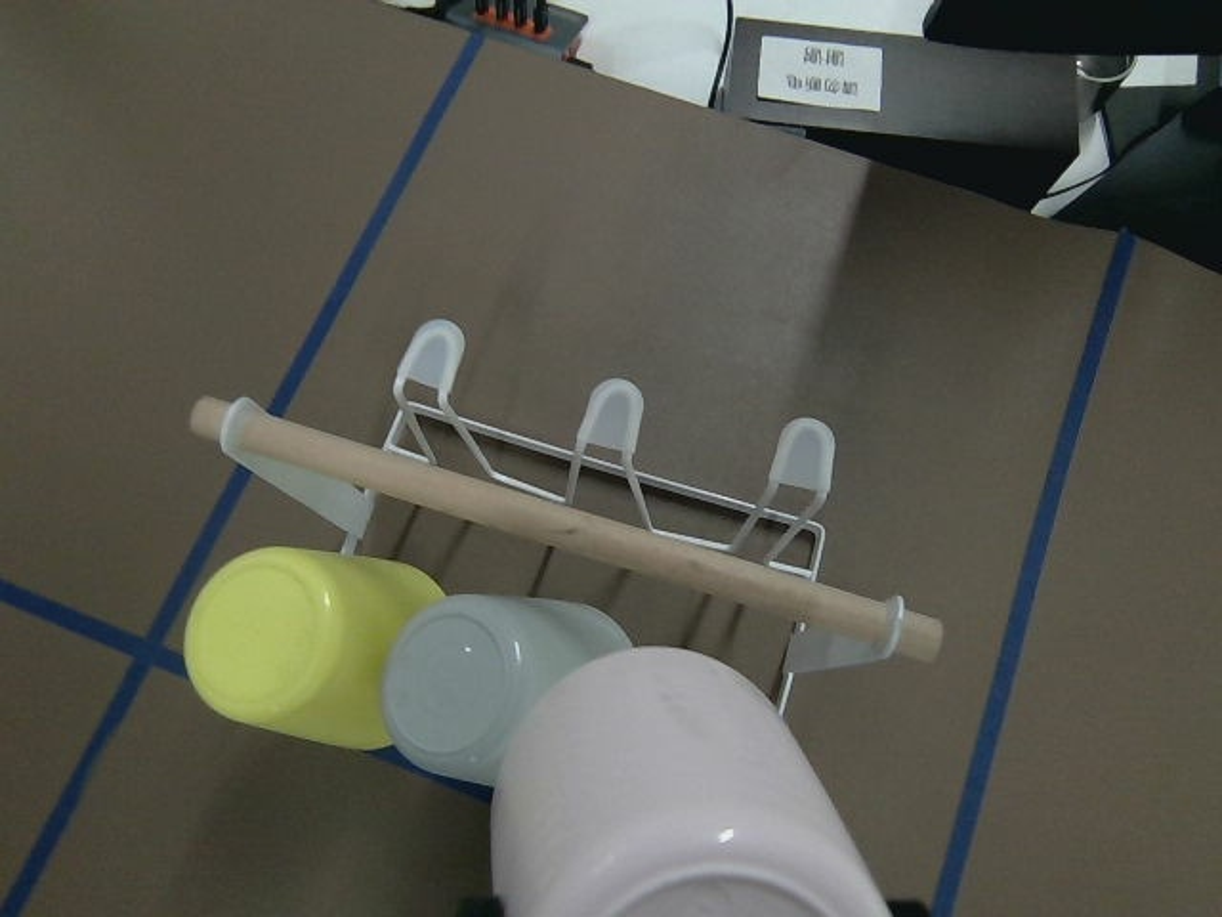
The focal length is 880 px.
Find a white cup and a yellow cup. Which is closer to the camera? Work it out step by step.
White cup: at (659, 793), depth ≈ 13.4 cm
Yellow cup: at (294, 629), depth ≈ 28.3 cm
Depths: 13.4 < 28.3
Answer: white cup
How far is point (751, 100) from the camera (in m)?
0.568
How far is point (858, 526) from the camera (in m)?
0.458
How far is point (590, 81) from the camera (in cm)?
53.0
